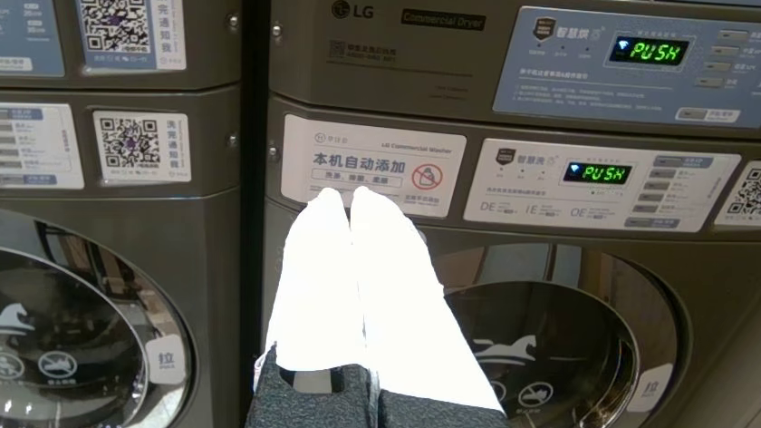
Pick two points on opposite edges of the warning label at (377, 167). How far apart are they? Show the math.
Real span ≈ 18.7 cm
Edge pixels: (282, 156), (453, 177)
Span in pixels = √((453 - 282)² + (177 - 156)²) = 172 px
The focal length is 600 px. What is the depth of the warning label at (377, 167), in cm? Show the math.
Distance from the camera = focal length · real span / span in pixels = 600 · 18.7 / 172 = 65.2 cm
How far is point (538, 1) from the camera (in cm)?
52.8
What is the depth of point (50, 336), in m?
0.835
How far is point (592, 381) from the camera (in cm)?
89.1
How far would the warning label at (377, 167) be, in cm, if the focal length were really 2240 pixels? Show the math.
Distance from the camera = focal length · real span / span in pixels = 2240 · 18.7 / 172 = 243.5 cm
